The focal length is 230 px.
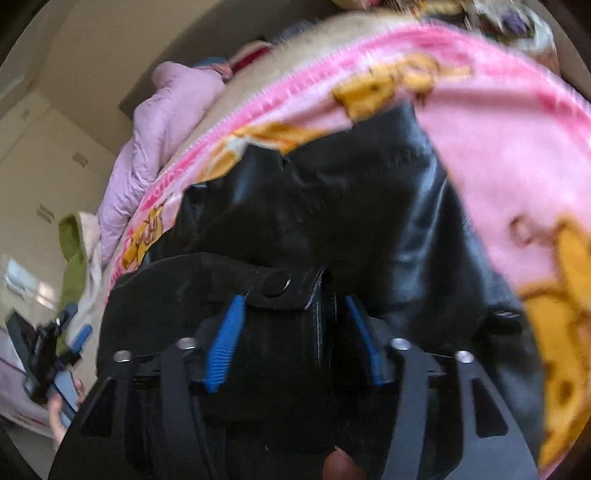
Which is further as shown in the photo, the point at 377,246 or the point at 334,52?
the point at 334,52

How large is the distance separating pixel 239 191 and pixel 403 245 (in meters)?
0.18

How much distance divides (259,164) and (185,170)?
346 mm

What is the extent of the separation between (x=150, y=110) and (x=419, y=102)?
0.97 m

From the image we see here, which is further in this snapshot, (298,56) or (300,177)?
(298,56)

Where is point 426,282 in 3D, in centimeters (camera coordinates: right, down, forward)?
(6.5, 2.1, 10.0)

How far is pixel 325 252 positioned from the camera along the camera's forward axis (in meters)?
0.14

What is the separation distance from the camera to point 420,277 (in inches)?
3.99

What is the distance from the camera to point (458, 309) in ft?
0.28

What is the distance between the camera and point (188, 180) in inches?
17.37

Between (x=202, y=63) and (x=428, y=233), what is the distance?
60.71 inches

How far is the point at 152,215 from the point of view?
0.50 metres

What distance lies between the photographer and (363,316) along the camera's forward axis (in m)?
0.10

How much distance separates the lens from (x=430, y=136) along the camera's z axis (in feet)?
0.56

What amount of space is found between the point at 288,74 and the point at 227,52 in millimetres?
1267

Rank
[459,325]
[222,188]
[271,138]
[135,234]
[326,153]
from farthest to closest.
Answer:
[135,234]
[271,138]
[222,188]
[326,153]
[459,325]

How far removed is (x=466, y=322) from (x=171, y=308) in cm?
20.0

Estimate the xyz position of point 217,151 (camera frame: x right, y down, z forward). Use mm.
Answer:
(-157, -180, 421)

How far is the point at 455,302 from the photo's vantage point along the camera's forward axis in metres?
0.09

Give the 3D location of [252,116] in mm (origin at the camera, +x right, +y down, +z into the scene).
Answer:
(-89, -258, 423)

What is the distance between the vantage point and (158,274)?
185 millimetres

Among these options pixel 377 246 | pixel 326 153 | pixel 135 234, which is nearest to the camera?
pixel 377 246

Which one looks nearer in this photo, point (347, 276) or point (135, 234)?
point (347, 276)
